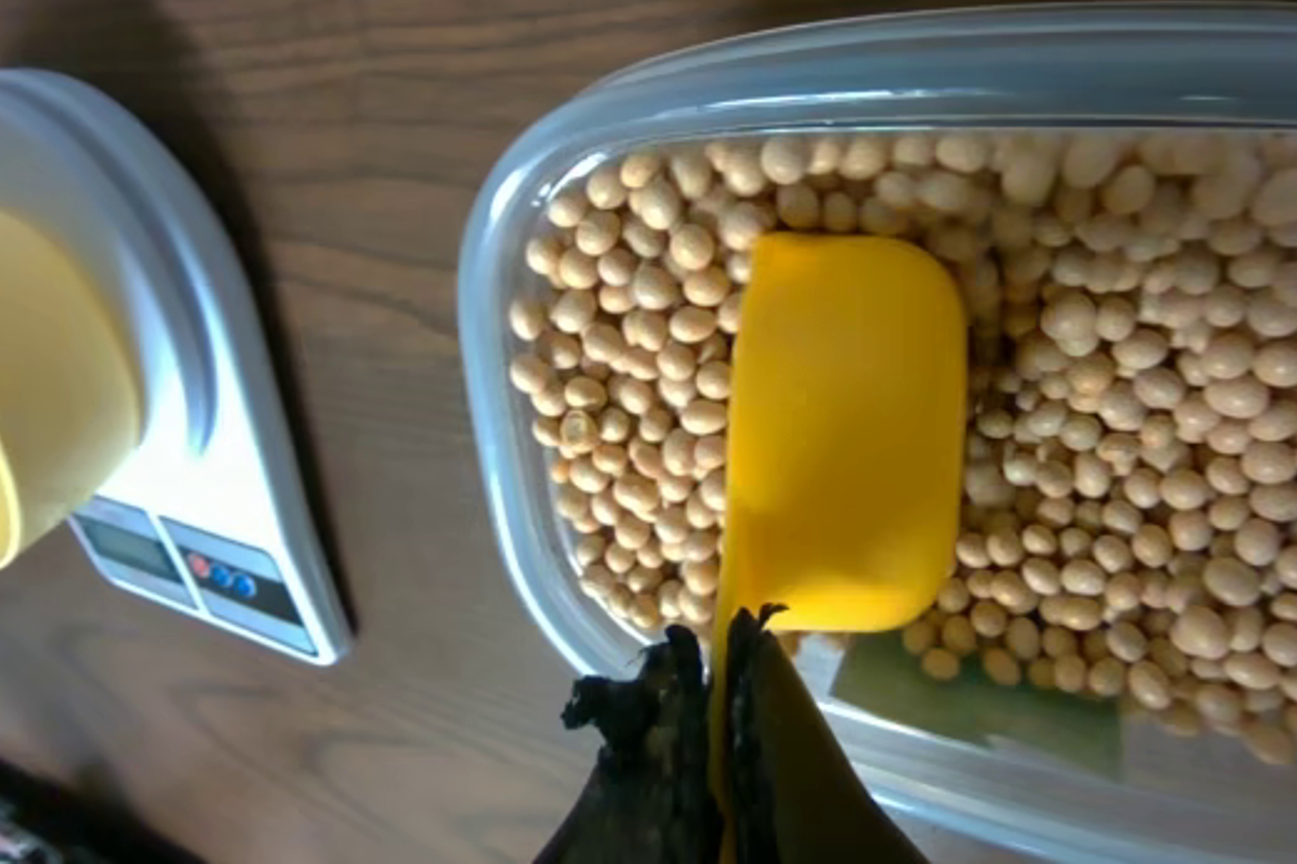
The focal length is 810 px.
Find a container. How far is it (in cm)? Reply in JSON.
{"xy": [1203, 65], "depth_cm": 8.5}
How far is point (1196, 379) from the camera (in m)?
0.114
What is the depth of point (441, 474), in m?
0.266
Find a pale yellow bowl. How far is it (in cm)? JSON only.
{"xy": [18, 382], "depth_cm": 21.7}
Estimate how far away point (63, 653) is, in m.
0.477
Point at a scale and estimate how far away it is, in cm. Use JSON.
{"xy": [18, 143], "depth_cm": 23.6}
